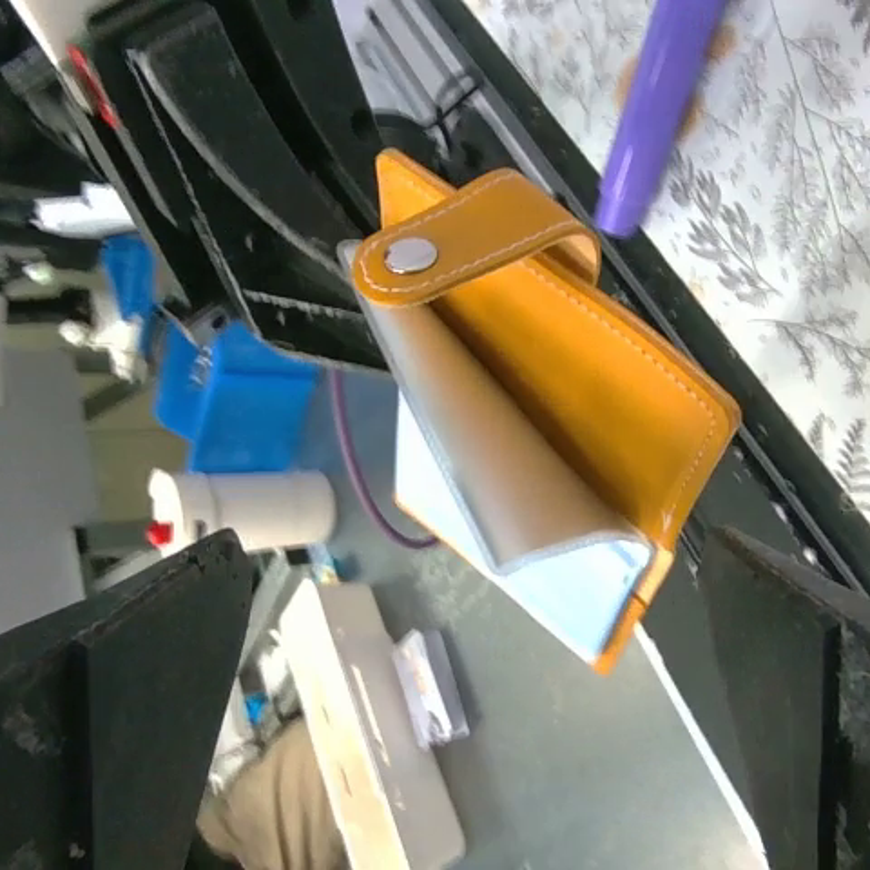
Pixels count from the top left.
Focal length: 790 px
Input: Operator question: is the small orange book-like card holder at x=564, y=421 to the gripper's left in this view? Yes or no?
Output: No
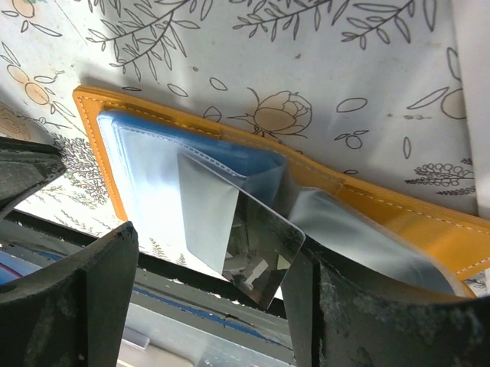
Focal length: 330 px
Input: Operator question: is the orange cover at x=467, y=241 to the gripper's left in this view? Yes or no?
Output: No
